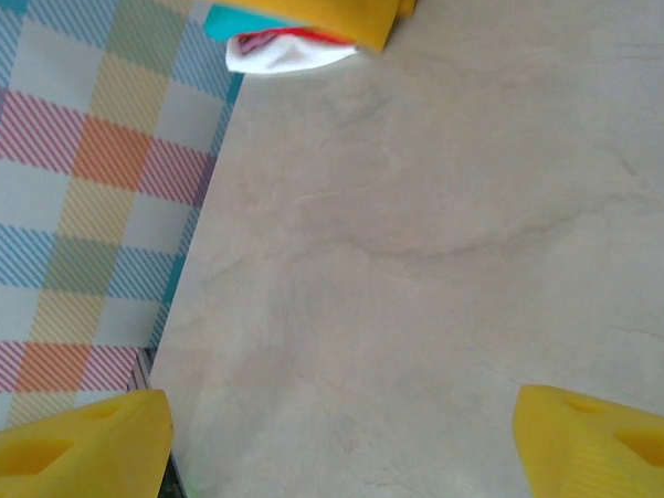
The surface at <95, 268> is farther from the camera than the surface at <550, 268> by 0.448 m.
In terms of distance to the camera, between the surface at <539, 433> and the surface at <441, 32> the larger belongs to the surface at <441, 32>.
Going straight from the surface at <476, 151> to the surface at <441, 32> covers 0.106 m.
